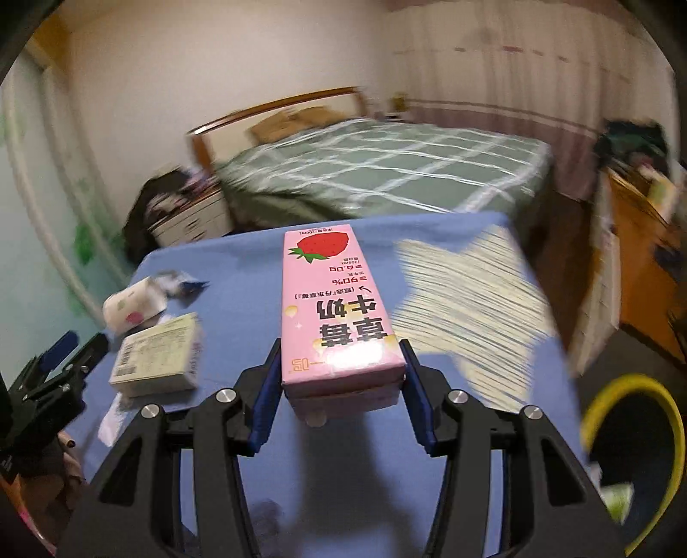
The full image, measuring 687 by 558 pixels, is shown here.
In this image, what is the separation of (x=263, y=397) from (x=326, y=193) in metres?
0.977

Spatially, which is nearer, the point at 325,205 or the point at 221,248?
the point at 221,248

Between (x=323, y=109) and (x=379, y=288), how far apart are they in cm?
258.7

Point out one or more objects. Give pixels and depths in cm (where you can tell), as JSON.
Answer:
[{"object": "pink milk carton", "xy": [335, 309], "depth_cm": 11.6}, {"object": "yellow-rimmed bin", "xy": [630, 441]}]

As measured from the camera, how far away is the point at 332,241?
156 mm

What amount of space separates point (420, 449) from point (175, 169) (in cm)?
225.1

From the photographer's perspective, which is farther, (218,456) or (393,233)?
(393,233)

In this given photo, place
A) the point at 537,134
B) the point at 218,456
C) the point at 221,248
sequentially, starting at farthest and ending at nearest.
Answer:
the point at 537,134 → the point at 221,248 → the point at 218,456

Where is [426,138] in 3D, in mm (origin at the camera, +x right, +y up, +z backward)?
(576, 953, -1516)

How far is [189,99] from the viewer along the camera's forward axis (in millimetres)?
1562

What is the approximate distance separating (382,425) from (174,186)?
2.051m

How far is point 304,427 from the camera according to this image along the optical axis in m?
0.177

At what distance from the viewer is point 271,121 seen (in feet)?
6.508

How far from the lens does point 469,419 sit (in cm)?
6.1

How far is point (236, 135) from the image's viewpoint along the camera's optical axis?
1.931m

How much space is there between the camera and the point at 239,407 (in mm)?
70

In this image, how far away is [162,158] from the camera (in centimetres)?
165.9

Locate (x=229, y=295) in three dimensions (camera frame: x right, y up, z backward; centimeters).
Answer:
(-14.1, -1.8, -31.4)
